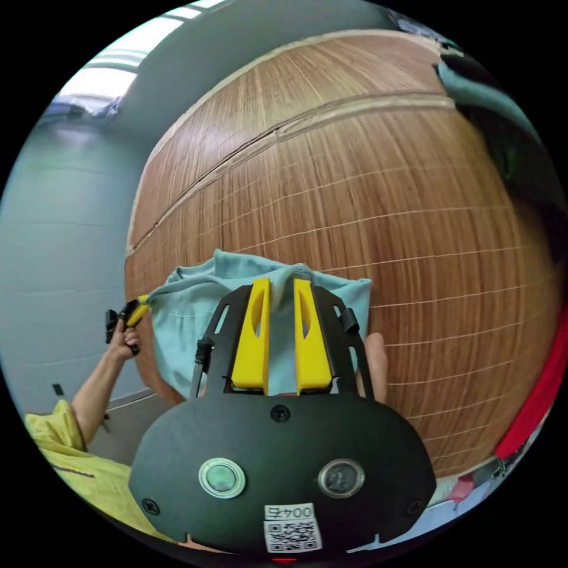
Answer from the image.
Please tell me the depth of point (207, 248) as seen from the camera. 337 mm
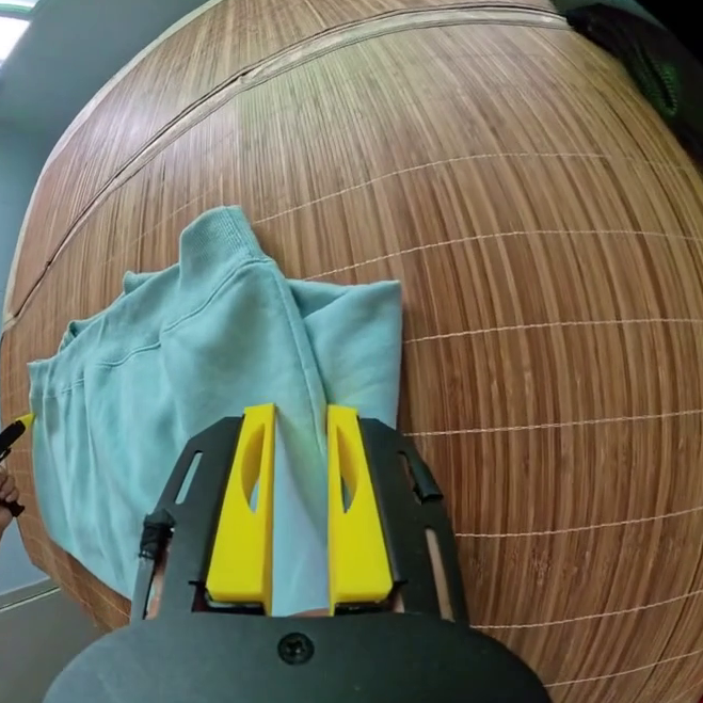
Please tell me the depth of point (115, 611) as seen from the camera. 239 mm
